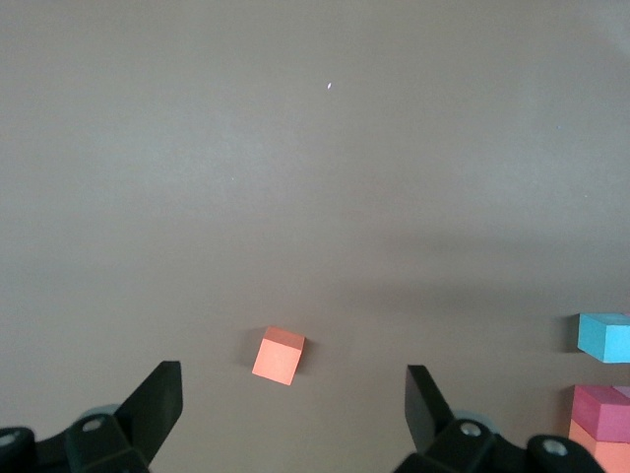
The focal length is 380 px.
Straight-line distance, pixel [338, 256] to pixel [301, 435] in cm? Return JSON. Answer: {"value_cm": 31.8}
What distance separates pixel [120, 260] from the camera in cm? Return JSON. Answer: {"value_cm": 62.7}
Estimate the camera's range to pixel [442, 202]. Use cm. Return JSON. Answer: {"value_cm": 60.0}
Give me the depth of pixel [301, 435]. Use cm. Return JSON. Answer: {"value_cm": 65.5}
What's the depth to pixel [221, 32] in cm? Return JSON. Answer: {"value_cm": 57.9}
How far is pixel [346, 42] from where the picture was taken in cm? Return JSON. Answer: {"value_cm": 57.6}
